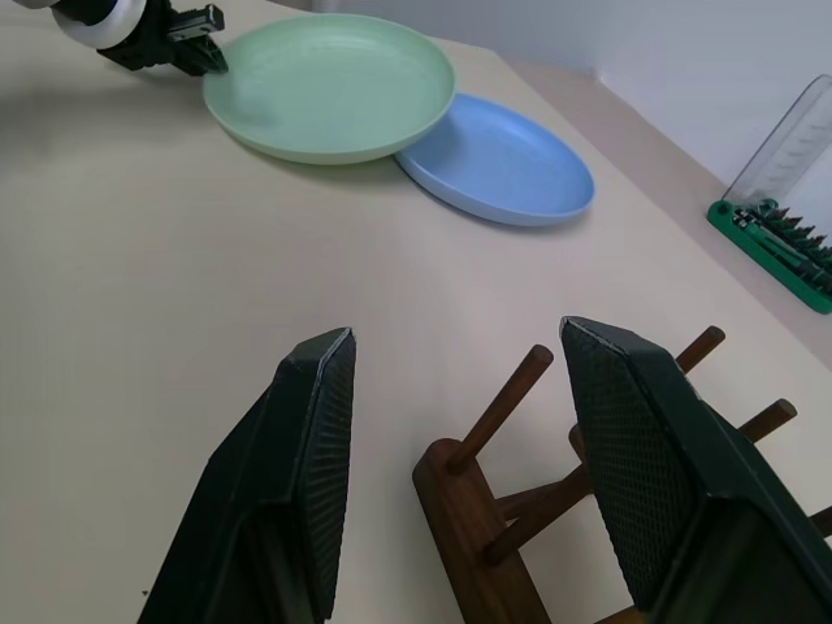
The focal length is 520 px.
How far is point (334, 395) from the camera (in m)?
0.079
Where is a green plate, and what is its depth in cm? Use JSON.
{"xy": [319, 90], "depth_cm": 43.0}
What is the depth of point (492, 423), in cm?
20.1
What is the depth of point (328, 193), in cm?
35.3
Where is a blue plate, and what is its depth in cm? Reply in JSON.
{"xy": [492, 163], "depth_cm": 45.7}
